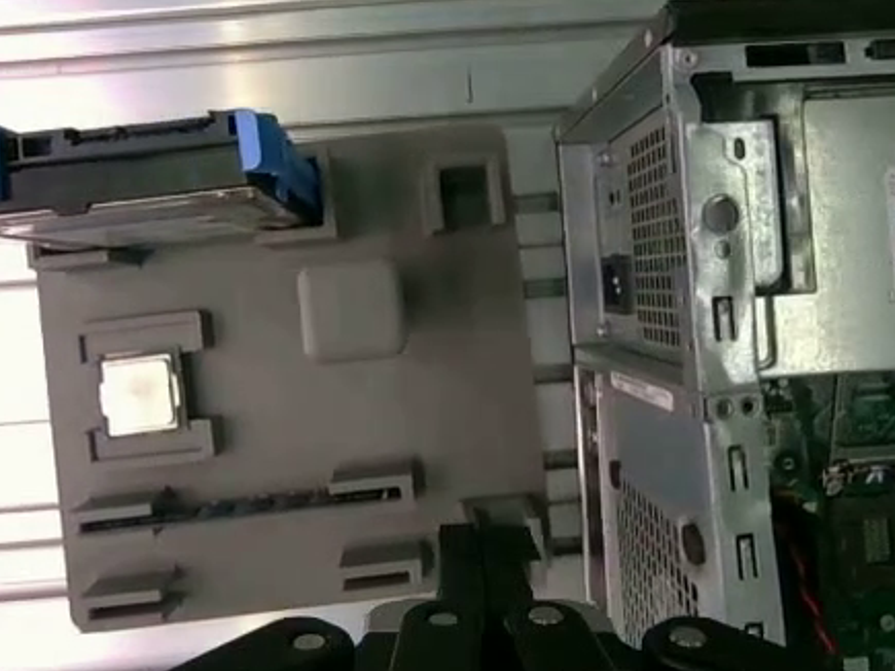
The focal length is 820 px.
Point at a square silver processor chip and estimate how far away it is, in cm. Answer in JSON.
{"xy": [140, 383], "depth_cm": 35.3}
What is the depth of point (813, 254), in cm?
22.1
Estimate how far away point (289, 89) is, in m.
0.380
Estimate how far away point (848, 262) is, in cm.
22.2
